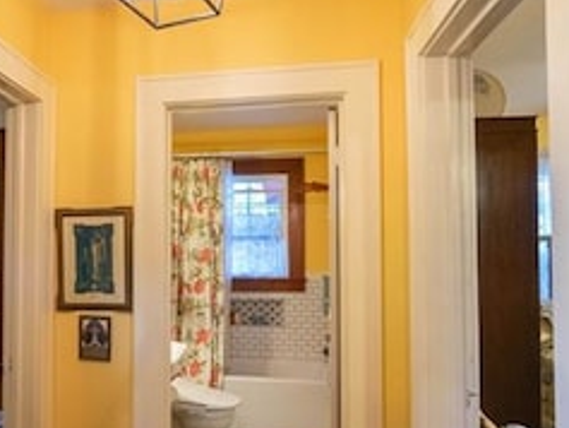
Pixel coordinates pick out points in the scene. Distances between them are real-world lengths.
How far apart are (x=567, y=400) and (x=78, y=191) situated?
67.8 inches

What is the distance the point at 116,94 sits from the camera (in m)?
1.93

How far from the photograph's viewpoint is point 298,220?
4.08 meters

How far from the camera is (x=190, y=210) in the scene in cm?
379

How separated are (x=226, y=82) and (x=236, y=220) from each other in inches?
88.2

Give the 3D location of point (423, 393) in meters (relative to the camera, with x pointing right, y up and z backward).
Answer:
(0.40, -0.58, -1.65)

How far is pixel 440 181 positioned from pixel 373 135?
35 centimetres

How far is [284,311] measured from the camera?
406cm

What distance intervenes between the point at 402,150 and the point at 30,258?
4.91 feet

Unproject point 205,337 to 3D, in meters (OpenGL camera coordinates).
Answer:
(-0.67, -0.97, -3.62)

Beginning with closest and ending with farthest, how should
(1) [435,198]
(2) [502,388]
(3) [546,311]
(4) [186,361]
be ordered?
(1) [435,198] < (2) [502,388] < (3) [546,311] < (4) [186,361]

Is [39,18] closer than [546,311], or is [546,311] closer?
[39,18]

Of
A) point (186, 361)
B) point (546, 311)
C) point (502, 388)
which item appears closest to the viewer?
point (502, 388)

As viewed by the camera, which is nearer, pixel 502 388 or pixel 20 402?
pixel 20 402

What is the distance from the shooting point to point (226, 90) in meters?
1.93

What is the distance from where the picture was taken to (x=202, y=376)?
3502mm

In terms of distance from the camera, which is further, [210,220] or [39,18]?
[210,220]

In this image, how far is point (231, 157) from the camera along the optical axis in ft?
13.1

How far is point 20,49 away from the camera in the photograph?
167cm

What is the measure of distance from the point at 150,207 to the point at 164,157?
22cm

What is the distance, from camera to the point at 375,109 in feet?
6.35

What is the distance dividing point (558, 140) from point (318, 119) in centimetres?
289

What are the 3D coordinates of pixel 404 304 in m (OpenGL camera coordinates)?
(0.39, -0.34, -1.88)
